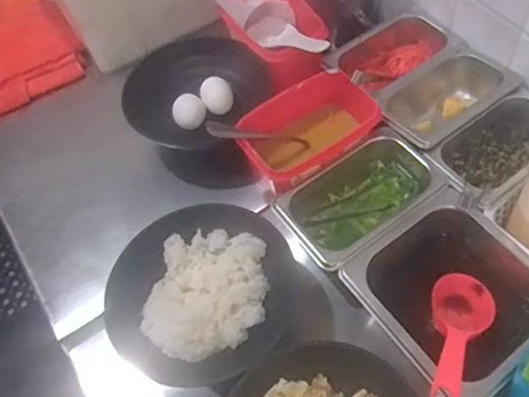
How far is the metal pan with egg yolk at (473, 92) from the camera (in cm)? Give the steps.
Edges: (393, 128), (492, 60)
Real size: about 15.3 cm
Size in the image = sqrt((492 - 393)^2 + (128 - 60)^2) = 120 px
Focal length: about 570 px
Depth = focal length * real size / size in the image = 570 * 15.3 / 120 = 72.7 cm
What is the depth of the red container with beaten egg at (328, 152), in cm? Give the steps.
Edges: (252, 166), (365, 90)
Real size: about 16.2 cm
Size in the image = sqrt((365 - 252)^2 + (166 - 90)^2) = 136 px
Depth = focal length * real size / size in the image = 570 * 16.2 / 136 = 67.9 cm
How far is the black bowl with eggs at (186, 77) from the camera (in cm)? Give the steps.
Edges: (120, 93), (271, 93)
Real size: about 19.8 cm
Size in the image = 271 - 120 = 151 px
Depth = focal length * real size / size in the image = 570 * 19.8 / 151 = 74.7 cm
